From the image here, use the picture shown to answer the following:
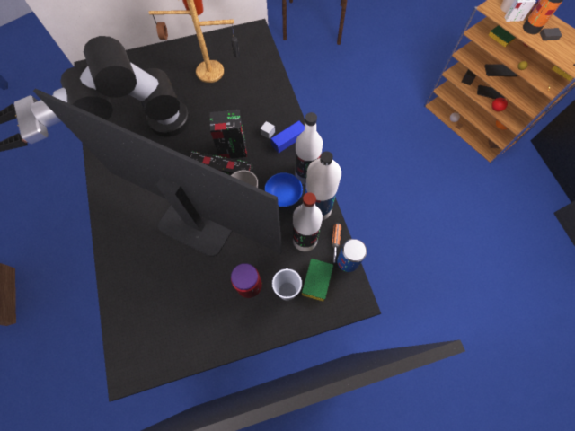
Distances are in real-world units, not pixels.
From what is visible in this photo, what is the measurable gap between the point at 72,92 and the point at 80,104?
0.120 feet

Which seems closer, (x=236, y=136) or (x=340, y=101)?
(x=236, y=136)

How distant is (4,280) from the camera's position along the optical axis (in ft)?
5.976

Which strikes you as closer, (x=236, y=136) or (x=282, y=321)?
(x=282, y=321)

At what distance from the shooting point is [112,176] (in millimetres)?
1195

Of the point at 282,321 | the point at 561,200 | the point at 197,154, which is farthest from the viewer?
the point at 561,200

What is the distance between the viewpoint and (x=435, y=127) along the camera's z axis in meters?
2.238

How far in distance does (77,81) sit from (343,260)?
0.880m

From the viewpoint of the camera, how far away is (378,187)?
2086 millimetres

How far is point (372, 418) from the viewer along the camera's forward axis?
1.641 m

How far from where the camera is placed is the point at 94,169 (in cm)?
120.6

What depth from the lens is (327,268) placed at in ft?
3.373

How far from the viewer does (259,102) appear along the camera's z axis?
4.275ft

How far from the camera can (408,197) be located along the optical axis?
6.754 ft

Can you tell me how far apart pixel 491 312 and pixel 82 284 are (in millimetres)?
2123

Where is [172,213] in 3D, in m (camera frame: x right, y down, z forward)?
(-0.364, -0.007, 1.131)

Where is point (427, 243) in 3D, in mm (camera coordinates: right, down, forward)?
(762, 154, 1954)

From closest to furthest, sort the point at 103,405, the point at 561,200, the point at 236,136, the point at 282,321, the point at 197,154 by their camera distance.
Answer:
the point at 282,321, the point at 236,136, the point at 197,154, the point at 103,405, the point at 561,200

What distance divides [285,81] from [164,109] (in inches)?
18.14

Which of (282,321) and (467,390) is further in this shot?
(467,390)

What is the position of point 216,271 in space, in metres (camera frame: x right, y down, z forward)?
(-0.210, 0.168, 1.069)

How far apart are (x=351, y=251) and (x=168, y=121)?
758 mm

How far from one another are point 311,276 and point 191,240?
38.1 centimetres
